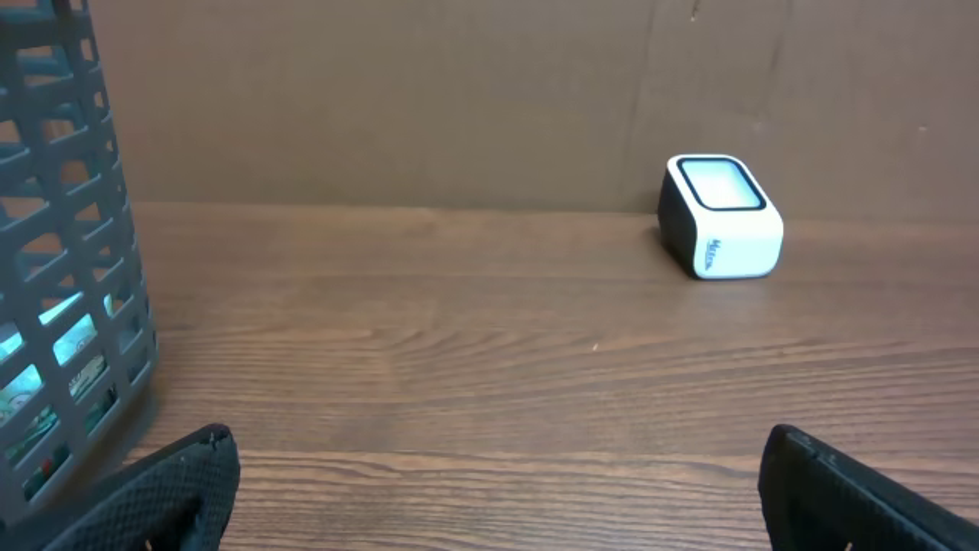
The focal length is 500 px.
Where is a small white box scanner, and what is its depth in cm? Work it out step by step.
Position in the image: (719, 218)
Opposite edges: (658, 217), (780, 217)
Apparent size = 780 - 658 = 122 px
Real size ≈ 11.7 cm
Depth = focal length × real size / apparent size = 500 × 11.7 / 122 = 48.0 cm
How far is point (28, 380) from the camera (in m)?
0.195
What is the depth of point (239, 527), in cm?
25.6
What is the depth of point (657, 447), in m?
0.309
